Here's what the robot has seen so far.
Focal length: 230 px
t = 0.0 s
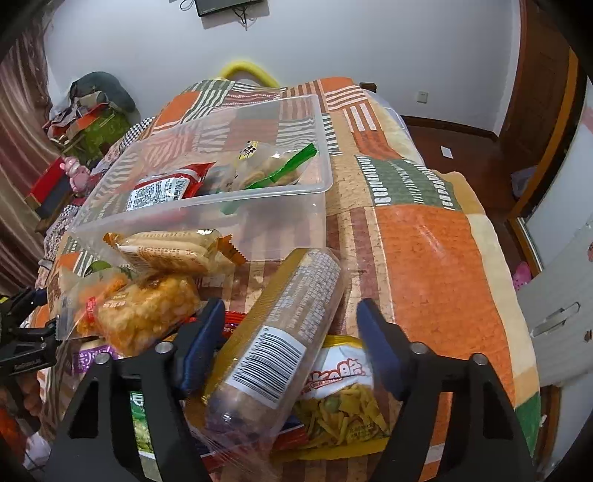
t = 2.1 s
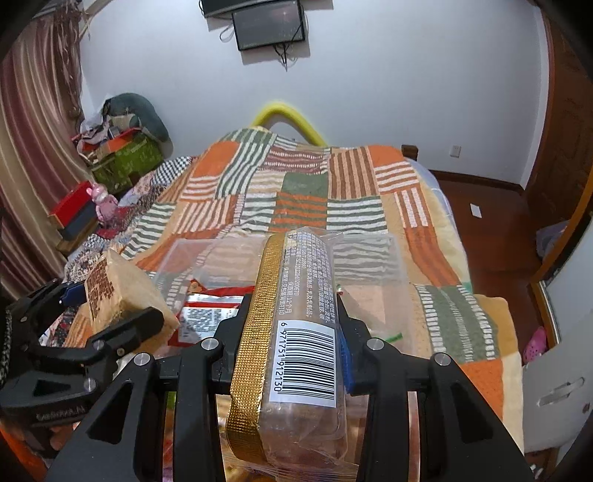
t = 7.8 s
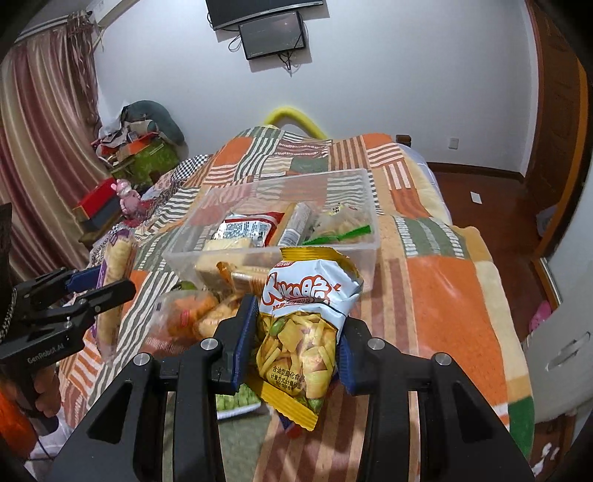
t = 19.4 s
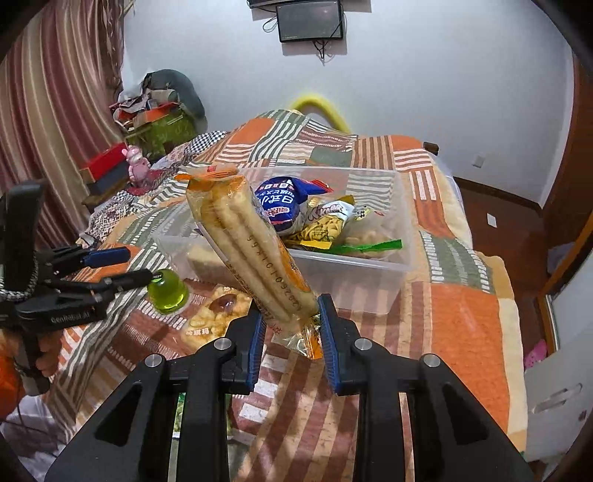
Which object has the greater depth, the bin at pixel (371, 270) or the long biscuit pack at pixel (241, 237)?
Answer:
The bin
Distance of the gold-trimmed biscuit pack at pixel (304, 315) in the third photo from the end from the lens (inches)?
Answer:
~3.4 inches
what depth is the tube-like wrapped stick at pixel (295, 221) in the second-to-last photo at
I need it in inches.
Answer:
~11.9 inches
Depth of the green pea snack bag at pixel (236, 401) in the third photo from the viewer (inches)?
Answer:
~6.1 inches
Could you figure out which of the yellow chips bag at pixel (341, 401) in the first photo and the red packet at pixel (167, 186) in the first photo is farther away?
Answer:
The red packet
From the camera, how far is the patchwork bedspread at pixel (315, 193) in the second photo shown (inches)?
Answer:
~20.4 inches
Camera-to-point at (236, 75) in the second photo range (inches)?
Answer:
~43.6 inches
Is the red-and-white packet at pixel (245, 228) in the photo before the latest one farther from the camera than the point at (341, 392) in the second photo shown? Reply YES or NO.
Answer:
YES
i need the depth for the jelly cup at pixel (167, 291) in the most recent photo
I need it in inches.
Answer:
~8.5 inches
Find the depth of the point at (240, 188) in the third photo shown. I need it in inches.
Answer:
~13.8 inches
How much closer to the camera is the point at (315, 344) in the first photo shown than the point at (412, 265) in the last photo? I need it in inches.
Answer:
1.8 inches
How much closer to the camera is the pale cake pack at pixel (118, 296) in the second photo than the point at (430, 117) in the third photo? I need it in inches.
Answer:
43.2 inches
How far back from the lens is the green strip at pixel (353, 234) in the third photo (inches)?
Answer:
~9.1 inches
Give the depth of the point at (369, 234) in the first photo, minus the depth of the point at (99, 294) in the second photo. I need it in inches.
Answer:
2.4 inches
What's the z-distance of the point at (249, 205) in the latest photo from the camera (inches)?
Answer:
~3.3 inches
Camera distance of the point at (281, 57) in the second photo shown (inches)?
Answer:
~39.5 inches
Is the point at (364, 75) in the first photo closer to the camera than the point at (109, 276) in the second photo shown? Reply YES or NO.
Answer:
NO
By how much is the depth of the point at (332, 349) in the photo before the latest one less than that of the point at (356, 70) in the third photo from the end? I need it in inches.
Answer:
36.5 inches
